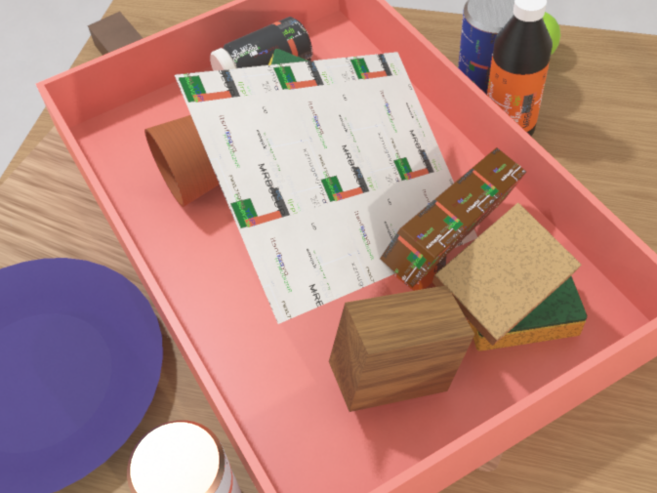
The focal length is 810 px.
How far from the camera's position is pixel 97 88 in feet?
3.125

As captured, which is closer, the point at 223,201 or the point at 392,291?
the point at 392,291

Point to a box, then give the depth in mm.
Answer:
[507,272], 722 mm

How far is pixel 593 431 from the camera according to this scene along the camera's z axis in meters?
0.713

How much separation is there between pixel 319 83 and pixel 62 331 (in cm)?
34.9

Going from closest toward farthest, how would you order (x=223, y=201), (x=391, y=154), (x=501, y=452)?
(x=501, y=452), (x=391, y=154), (x=223, y=201)

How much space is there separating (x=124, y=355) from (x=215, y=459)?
212mm

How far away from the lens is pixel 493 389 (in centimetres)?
73.9

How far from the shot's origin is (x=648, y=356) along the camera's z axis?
2.423 feet

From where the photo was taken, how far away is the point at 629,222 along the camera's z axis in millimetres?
845

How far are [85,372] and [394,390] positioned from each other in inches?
11.70

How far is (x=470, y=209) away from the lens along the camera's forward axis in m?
0.742

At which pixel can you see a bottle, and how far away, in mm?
[521,61], 823 mm

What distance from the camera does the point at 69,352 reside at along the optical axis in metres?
0.785

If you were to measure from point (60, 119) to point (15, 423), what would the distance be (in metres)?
0.328

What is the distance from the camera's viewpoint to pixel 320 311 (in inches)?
31.40

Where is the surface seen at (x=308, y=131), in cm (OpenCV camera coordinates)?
(-1.7, -10.1, 71.8)

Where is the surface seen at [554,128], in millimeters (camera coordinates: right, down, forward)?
(255, -133, 928)
